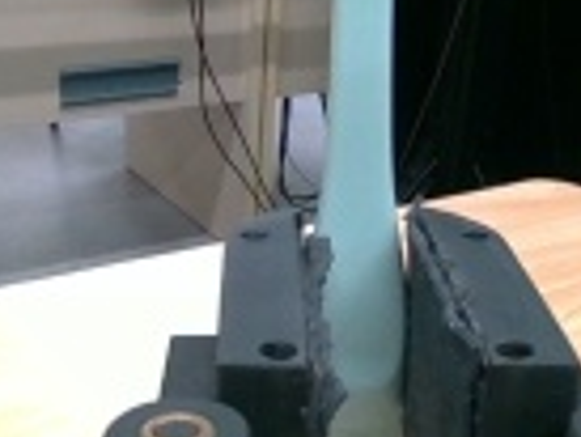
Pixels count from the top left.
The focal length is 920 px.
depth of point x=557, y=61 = 5 ft
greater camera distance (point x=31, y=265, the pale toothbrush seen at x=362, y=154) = point x=31, y=265
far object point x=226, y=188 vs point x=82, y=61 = point x=226, y=188
